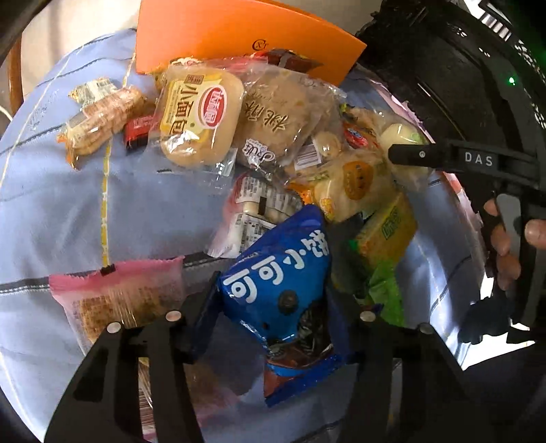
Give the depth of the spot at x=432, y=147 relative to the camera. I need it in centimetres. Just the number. 11.7
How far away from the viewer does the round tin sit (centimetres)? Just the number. round tin not visible
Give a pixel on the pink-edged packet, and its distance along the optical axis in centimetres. x=115, y=300, 7.4 cm
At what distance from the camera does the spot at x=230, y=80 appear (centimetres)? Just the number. 11.3
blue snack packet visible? yes
